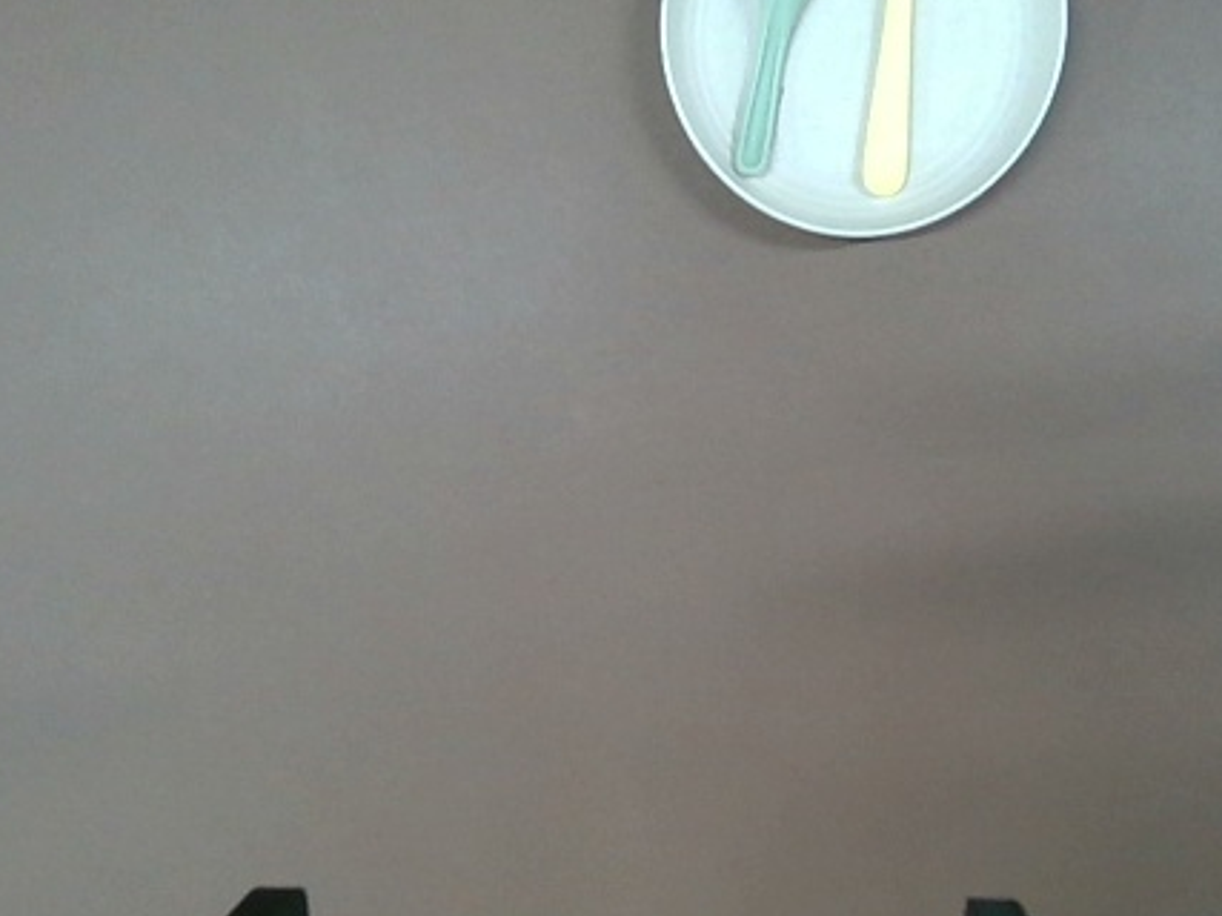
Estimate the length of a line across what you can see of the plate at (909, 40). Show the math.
Real size ~ 20.2 cm
Edges: (662, 40), (1066, 40)
Size in the image = 1066 - 662 = 404 px
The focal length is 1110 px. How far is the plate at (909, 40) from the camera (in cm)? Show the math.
Distance = focal length * real size / size in the image = 1110 * 20.2 / 404 = 55.5 cm
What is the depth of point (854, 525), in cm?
60.9
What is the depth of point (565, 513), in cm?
60.7
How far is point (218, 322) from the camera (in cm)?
58.8
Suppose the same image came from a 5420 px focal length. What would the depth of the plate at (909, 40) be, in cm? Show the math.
Distance = focal length * real size / size in the image = 5420 * 20.2 / 404 = 271.0 cm
